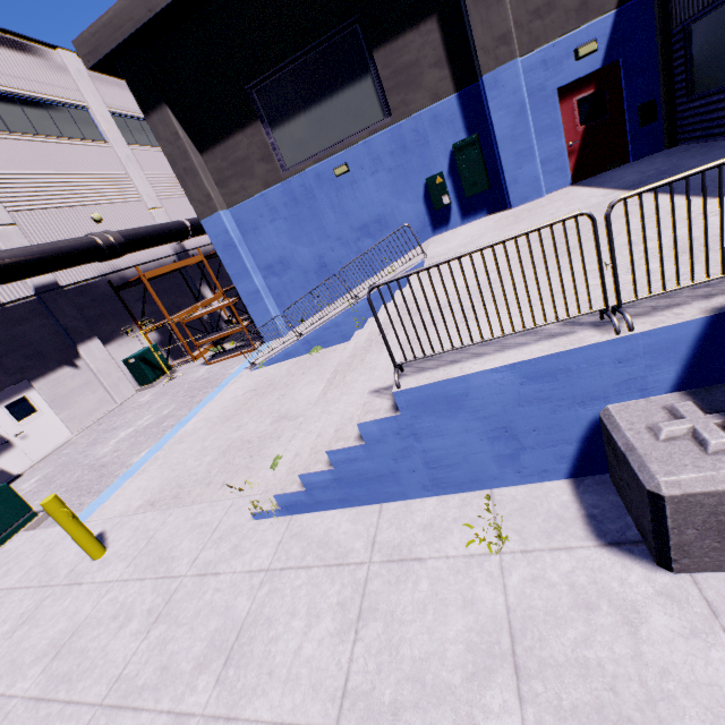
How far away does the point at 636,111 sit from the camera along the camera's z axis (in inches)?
376

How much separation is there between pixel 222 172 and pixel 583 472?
13874 mm

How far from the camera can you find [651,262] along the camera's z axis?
3871 mm

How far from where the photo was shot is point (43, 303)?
1366 centimetres

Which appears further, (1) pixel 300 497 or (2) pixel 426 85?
(2) pixel 426 85

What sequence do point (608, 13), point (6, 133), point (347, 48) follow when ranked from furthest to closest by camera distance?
point (6, 133) → point (347, 48) → point (608, 13)

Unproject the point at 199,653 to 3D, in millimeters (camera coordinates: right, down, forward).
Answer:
(-1548, 2766, 3451)

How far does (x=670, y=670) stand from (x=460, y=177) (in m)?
11.7

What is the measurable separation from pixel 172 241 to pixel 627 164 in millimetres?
19484

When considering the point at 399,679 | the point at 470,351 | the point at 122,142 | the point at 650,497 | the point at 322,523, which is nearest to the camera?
the point at 650,497

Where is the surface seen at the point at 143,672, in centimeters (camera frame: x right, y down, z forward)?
(-212, 299, 350)

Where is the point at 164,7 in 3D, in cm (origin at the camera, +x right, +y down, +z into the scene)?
(-547, -983, 1003)

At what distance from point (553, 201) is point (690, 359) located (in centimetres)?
815

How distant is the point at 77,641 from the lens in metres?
4.18

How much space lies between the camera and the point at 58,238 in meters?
14.9

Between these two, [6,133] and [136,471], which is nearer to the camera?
[136,471]

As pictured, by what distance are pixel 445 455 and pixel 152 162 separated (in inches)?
976

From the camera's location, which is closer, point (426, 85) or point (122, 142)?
point (426, 85)

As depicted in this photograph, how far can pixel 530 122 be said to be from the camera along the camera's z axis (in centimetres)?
994

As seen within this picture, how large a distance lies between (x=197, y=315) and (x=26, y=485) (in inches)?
292

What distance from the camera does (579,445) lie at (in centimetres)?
339

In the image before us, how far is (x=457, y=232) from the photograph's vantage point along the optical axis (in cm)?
1100

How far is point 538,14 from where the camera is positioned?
9086 mm
